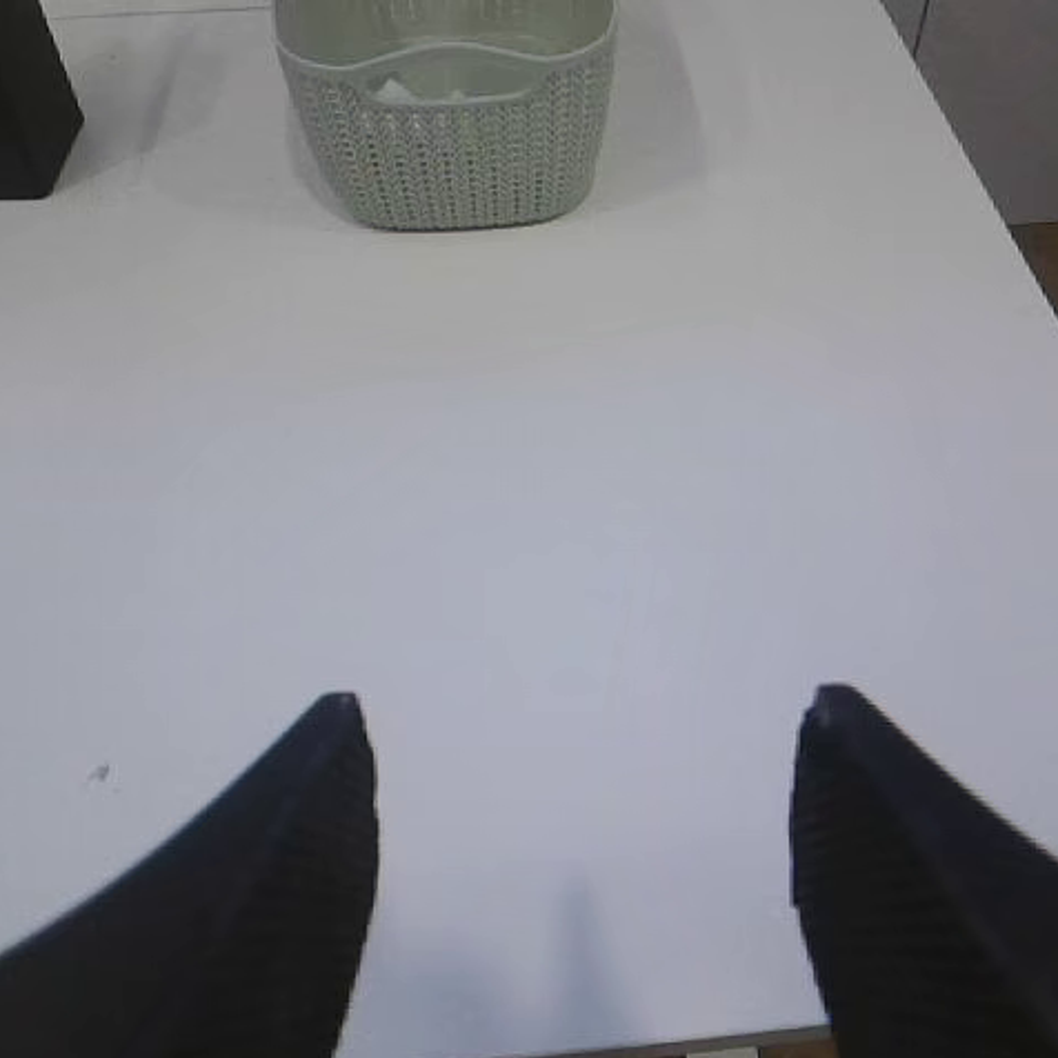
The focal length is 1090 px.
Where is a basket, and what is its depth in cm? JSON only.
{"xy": [447, 101], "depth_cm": 46.3}
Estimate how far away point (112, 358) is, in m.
0.474
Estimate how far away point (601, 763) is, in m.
0.355
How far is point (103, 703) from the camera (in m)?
0.369
